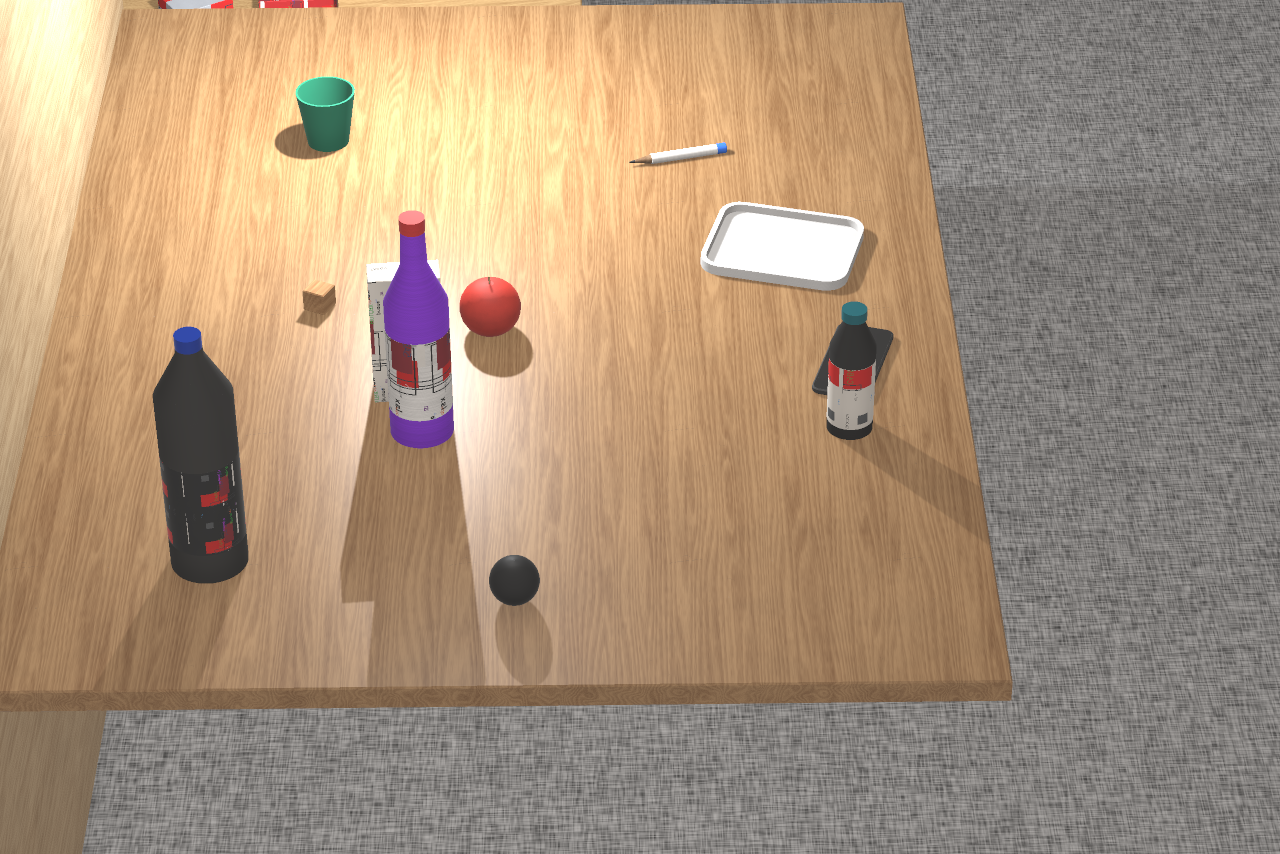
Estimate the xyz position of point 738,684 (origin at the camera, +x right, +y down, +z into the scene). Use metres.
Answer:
(0.107, 0.279, 3.573)

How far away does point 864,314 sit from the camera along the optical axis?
3839 millimetres

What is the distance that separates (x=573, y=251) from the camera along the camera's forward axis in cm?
425.4

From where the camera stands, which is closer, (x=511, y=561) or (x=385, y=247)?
(x=511, y=561)

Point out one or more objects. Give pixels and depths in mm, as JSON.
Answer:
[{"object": "marker", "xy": [683, 153], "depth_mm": 4424}, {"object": "block", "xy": [319, 297], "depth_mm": 4123}]

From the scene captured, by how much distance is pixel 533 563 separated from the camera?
3.668 metres

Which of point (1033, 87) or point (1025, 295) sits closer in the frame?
point (1025, 295)

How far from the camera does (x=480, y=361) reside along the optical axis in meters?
4.057

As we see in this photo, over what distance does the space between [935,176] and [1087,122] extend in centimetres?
33.1

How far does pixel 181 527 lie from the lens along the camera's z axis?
3.670 meters

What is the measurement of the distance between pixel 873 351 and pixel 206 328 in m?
0.852

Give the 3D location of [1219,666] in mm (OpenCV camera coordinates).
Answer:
(811, 335, 4619)

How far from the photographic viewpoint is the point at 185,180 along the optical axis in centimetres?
439.3

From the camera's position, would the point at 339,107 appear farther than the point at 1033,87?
No

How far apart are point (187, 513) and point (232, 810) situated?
844 millimetres

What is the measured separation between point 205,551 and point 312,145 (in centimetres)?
92.8

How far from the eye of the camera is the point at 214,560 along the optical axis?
3.693 meters

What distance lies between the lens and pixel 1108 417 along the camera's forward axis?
5.092 metres
